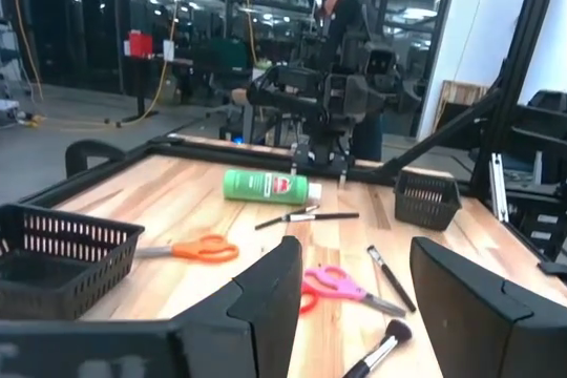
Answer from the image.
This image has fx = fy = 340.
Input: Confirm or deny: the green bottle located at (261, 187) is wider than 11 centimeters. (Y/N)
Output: N.
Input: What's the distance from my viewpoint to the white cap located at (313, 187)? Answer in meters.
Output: 0.589 meters, roughly.
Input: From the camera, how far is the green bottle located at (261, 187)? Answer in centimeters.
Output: I'd say 55.9 centimeters.
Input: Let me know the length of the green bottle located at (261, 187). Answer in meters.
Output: around 0.160 meters
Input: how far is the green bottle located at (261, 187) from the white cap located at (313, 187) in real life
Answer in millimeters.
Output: I get 88 millimeters.
